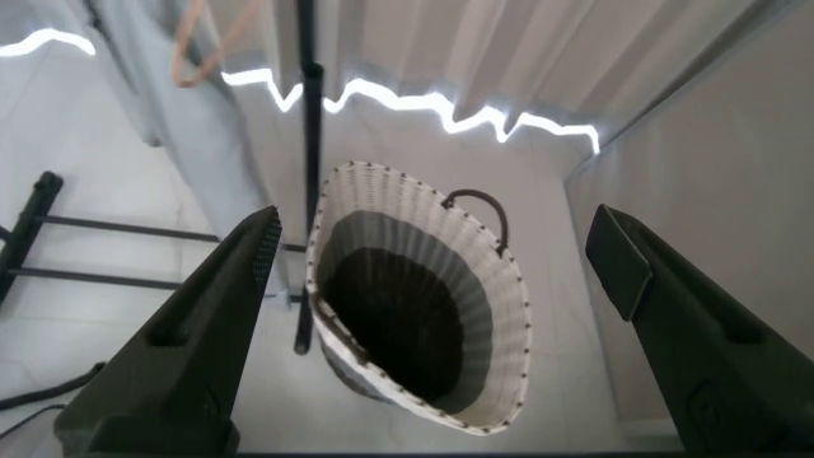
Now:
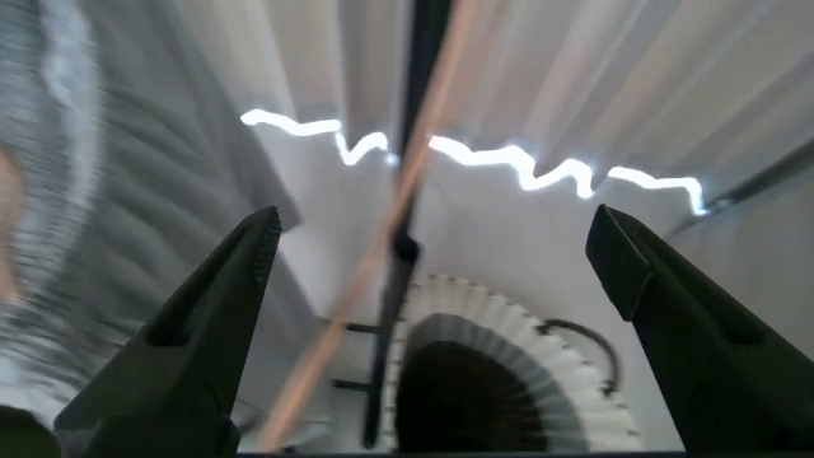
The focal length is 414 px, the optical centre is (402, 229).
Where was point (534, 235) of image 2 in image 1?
[456, 171]
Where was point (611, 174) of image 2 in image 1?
[523, 121]
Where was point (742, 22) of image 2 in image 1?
out of view
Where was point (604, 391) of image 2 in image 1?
[498, 249]
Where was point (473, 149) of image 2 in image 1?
[399, 94]
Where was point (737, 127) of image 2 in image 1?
[619, 73]
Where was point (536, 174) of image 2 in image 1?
[455, 119]
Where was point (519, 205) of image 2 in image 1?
[442, 146]
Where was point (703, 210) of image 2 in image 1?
[599, 150]
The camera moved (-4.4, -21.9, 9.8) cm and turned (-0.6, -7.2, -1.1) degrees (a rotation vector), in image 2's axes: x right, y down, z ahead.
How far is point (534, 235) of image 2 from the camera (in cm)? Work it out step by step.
In image 1: (456, 171)
Lens distortion: small
With the camera's turn undone = (456, 171) rotated by (0.6, 7.2, 1.1) degrees = (511, 167)
Parallax in y = 167 - 235 = -68 px
Pixels from centre = 167 - 229 = -62 px
Depth = (focal length * move down - pixels from centre * move ahead) / parallax = (414 * (-21.9) - (-62) * 9.8) / (-68) = (-9066.6 - (-607.6)) / (-68) = -8459 / (-68) = 124.4 cm
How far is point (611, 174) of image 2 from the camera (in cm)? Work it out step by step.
In image 1: (523, 121)
Lens distortion: small
With the camera's turn undone = (523, 121) rotated by (0.6, 7.2, 1.1) degrees = (585, 114)
Parallax in y = 114 - 174 = -60 px
Pixels from centre = 114 - 229 = -115 px
Depth = (focal length * move down - pixels from centre * move ahead) / parallax = (414 * (-21.9) - (-115) * 9.8) / (-60) = (-9066.6 - (-1127)) / (-60) = -7939.6 / (-60) = 132.3 cm
